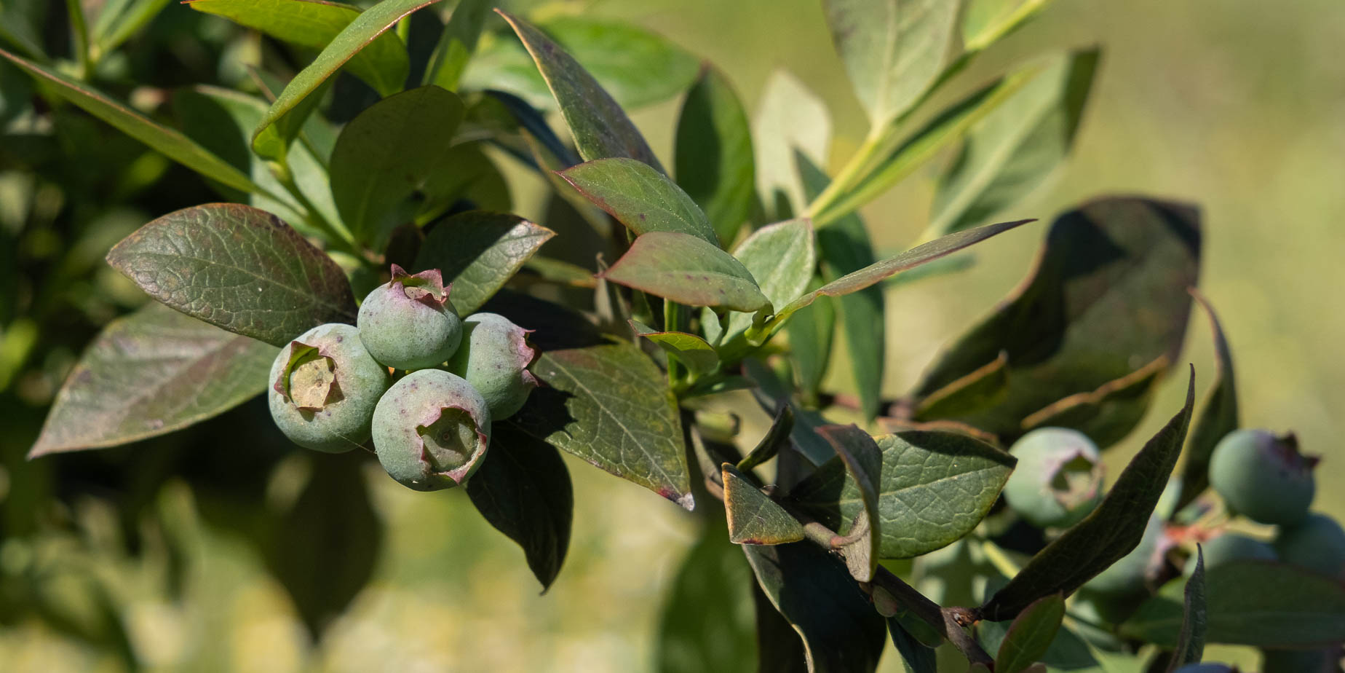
Straight-line distance, the unripe green blueberry at x=326, y=389 to the cluster of unripe blueberries at x=405, y=381: 0.009 metres.
The estimated distance from the point at x=360, y=186 to the point at x=227, y=361 is 0.026 metres.
The point at x=360, y=186 and the cluster of unripe blueberries at x=405, y=381 differ in depth, and the closer of them is the cluster of unripe blueberries at x=405, y=381.
Measured from the camera, the unripe green blueberry at x=326, y=389 is 0.135 metres away.
As far as I can tell, the point at x=288, y=4 is 0.148 metres from the camera.
Measured from the camera, the point at x=227, y=361 is 0.164 metres away.
distance from the point at x=288, y=4 to the point at x=502, y=341 is roughly 0.045 metres
